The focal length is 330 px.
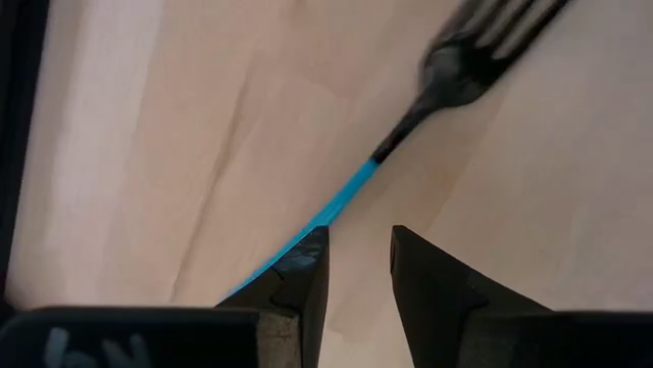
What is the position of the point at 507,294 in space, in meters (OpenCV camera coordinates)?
(0.034, 0.020, 0.063)

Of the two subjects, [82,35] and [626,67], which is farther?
[82,35]

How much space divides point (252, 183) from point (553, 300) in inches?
5.18

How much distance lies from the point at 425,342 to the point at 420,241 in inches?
1.00

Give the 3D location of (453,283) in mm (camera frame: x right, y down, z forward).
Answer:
(25, 20, 67)

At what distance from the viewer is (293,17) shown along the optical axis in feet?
0.452

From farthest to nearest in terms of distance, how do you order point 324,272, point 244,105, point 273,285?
point 244,105
point 324,272
point 273,285

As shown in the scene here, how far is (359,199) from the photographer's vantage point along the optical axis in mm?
140

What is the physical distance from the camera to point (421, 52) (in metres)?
0.124

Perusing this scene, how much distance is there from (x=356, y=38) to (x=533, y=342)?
0.392 feet

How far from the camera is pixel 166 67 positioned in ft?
0.528

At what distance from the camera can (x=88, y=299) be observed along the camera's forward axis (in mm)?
202

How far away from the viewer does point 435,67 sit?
122 mm

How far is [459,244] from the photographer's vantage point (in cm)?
13.0

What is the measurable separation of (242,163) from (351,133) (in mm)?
54

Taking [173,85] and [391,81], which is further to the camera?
[173,85]

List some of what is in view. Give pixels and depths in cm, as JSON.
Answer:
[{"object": "blue-handled fork", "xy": [408, 123], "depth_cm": 12.9}]

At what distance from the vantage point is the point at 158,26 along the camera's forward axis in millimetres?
159
